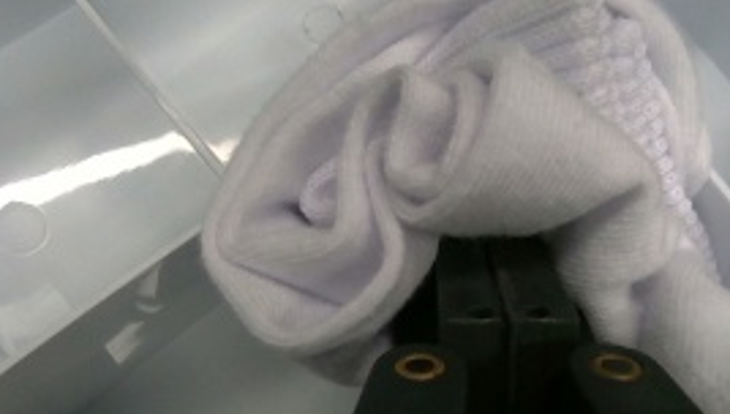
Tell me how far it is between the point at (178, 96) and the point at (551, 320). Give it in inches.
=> 7.9
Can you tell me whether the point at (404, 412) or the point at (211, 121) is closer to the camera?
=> point at (404, 412)
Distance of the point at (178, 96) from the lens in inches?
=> 9.5
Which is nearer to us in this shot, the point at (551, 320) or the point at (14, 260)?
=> point at (551, 320)
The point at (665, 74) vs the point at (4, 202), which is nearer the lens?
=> point at (665, 74)
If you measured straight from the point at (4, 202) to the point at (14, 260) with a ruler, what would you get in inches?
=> 0.9
